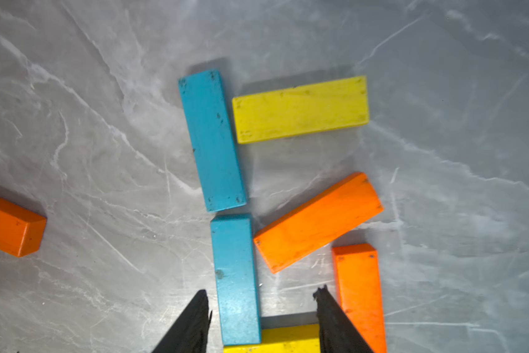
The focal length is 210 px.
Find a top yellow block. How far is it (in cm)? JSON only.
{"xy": [328, 105], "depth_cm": 14.1}
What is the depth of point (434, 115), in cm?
15.2
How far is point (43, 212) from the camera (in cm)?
17.2
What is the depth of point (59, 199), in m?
0.170
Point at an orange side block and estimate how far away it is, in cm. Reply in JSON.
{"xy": [355, 259], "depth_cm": 15.0}
